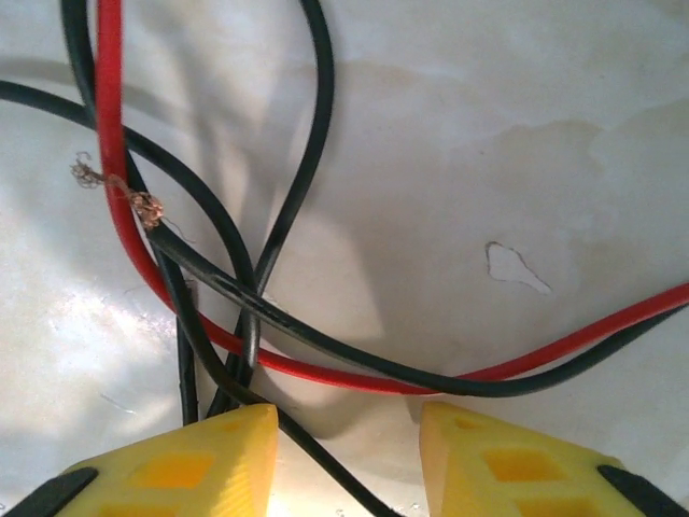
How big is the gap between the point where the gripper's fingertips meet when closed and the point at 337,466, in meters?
0.011

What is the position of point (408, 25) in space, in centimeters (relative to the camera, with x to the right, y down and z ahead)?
(1.2, -4.3, 7.6)

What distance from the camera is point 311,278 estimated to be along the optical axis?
0.286ft

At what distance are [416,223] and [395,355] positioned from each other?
29 millimetres

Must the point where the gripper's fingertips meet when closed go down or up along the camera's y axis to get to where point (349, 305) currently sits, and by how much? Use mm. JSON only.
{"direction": "up", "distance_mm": 27}

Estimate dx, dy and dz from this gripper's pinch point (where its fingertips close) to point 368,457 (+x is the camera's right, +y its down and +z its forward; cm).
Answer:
(0.5, 0.9, 0.4)

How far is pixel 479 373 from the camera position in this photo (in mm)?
92

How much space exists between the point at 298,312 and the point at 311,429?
0.028m

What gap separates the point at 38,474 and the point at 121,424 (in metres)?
0.025

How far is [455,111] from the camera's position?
0.261ft

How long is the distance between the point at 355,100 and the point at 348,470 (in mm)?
81

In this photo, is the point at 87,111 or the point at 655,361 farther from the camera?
the point at 655,361

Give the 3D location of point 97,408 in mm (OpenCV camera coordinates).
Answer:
(-56, 33, 95)

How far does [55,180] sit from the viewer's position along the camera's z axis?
8.3cm

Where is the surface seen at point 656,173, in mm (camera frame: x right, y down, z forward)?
(61, -17, 82)

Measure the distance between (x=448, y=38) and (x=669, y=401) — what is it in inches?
3.58

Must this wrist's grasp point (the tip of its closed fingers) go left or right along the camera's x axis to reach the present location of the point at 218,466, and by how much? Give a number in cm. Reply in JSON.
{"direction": "left", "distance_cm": 2.0}

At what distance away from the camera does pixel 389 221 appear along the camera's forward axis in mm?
84

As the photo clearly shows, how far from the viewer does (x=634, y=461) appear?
0.097m

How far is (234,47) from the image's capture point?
0.253 feet

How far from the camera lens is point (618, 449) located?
96 millimetres

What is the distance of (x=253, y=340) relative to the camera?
8.6 centimetres

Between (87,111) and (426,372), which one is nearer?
(87,111)

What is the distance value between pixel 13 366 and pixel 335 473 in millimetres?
75
